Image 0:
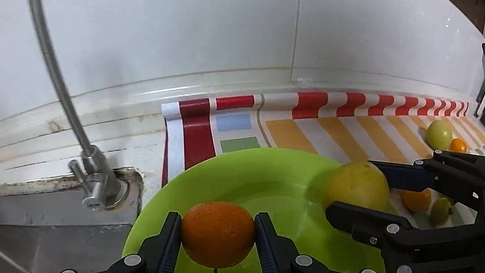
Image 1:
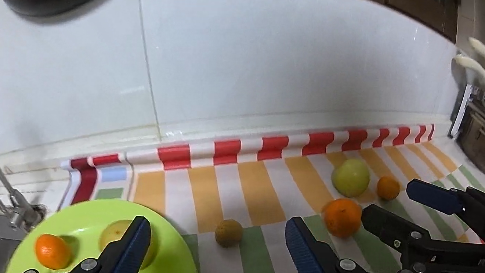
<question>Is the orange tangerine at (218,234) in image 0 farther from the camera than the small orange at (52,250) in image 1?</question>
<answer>no</answer>
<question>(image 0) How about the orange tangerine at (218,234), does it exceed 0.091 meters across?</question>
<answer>no</answer>
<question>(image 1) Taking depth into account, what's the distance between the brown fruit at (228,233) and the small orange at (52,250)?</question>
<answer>0.177 meters</answer>
